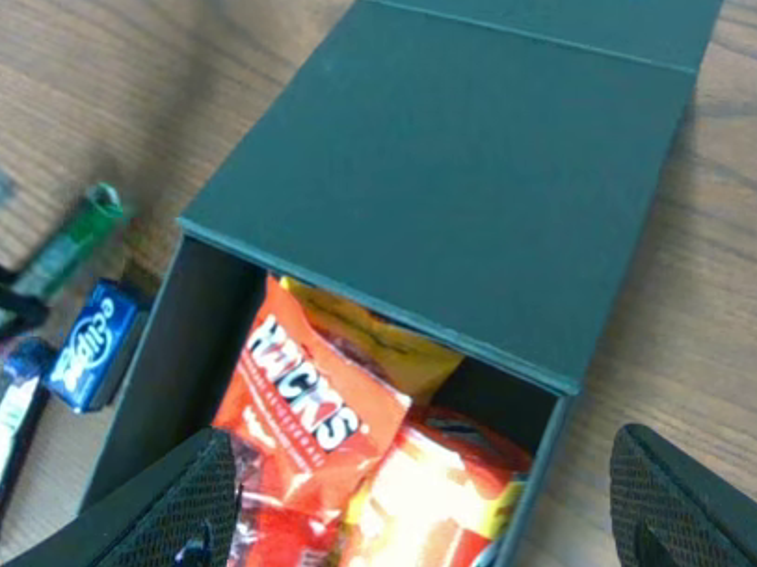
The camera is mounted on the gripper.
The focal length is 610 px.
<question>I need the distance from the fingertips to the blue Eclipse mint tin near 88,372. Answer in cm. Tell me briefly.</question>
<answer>Around 34.3 cm, I'd say.</answer>
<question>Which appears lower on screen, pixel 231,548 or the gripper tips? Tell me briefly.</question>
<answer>In the picture, pixel 231,548 appears lower than the gripper tips.</answer>
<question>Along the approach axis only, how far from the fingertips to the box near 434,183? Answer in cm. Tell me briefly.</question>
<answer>That'd be 20.2 cm.</answer>
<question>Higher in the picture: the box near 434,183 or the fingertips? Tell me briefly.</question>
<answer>The box near 434,183 is higher in the picture.</answer>
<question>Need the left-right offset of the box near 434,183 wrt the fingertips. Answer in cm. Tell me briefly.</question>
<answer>Close to 0.8 cm to the right.</answer>
